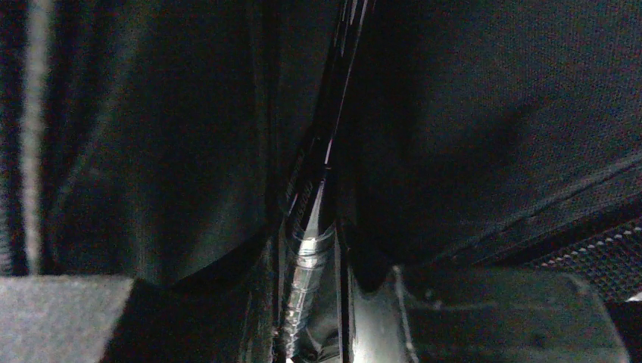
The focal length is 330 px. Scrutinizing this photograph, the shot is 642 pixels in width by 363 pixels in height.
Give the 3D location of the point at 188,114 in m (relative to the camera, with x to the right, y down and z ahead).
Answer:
(-0.055, -0.026, 0.129)

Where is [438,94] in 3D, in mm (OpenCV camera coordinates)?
(36, -28, 106)

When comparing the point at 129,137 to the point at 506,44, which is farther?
the point at 129,137

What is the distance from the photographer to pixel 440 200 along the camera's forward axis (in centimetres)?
11.6

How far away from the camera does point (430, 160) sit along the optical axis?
11.5 cm

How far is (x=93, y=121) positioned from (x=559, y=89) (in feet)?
0.50

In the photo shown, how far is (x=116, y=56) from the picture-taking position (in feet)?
0.37

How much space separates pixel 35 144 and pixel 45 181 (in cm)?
1.5

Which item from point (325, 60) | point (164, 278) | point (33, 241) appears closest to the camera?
point (325, 60)

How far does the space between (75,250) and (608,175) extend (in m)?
0.19

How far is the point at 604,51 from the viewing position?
79 mm

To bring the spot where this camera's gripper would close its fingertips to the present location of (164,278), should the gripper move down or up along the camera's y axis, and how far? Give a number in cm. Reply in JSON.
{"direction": "down", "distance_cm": 2.7}

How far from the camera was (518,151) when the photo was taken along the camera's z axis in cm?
9.9

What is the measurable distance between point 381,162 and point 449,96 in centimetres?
3.2

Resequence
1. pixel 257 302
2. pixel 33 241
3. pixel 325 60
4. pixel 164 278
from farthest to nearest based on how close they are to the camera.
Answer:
pixel 164 278 > pixel 33 241 > pixel 325 60 > pixel 257 302

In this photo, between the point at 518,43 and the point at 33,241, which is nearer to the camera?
the point at 518,43

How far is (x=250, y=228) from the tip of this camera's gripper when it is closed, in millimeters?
31

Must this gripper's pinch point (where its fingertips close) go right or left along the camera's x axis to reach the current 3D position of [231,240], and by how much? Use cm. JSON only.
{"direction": "left", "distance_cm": 4.0}

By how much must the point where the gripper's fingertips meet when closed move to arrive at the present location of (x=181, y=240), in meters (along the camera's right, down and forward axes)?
(-0.061, 0.009, 0.001)

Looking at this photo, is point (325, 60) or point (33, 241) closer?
point (325, 60)

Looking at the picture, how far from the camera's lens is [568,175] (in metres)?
0.09

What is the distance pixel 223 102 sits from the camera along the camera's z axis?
0.421ft

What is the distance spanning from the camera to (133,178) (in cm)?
13.3

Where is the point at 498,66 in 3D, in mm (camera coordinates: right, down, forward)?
(51, -33, 96)

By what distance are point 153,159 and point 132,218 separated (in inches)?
1.12

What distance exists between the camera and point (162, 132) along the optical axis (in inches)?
5.12

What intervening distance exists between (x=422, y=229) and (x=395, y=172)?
2.4 cm
